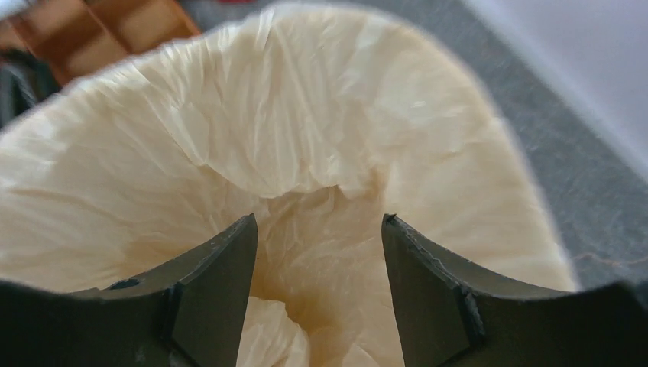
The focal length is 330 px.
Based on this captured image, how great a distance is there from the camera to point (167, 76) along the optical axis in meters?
0.15

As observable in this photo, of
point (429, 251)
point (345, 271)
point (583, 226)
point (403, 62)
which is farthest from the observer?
point (583, 226)

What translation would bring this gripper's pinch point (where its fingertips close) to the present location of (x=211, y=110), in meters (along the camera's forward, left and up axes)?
(0.020, 0.056, 0.055)

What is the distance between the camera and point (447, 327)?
72 millimetres

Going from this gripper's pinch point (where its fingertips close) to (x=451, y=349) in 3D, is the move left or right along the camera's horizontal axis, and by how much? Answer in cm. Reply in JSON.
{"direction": "right", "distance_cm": 2.9}

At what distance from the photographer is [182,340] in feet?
0.23

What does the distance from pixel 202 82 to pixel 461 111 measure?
12.8cm

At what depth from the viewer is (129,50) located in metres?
0.44

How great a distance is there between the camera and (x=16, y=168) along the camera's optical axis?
0.443ft

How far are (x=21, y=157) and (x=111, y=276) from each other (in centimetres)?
9.7

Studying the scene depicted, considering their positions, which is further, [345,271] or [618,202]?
[618,202]

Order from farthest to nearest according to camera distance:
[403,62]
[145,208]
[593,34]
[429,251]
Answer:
[593,34] → [145,208] → [403,62] → [429,251]

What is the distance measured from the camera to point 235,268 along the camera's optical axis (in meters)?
0.11

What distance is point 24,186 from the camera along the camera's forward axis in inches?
5.43

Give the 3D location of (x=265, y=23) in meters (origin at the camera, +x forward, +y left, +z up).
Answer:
(0.145, 0.025, 0.071)

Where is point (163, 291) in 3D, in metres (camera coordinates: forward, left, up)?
(0.065, 0.032, -0.021)

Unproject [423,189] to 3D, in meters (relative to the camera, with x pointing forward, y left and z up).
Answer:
(0.201, -0.062, -0.003)

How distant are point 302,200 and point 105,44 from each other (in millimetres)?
343

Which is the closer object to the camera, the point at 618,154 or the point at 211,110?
the point at 211,110

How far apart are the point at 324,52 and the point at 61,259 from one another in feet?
0.56

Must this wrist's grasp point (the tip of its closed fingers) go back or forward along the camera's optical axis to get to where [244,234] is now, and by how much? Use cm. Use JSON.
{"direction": "back", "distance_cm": 2.8}

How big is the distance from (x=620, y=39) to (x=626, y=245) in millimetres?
276

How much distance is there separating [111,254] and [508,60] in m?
0.53

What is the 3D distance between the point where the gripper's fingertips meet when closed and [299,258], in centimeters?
24.6

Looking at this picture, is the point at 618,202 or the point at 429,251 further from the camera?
the point at 618,202

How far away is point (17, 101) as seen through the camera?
22.3 cm

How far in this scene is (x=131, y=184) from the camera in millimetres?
182
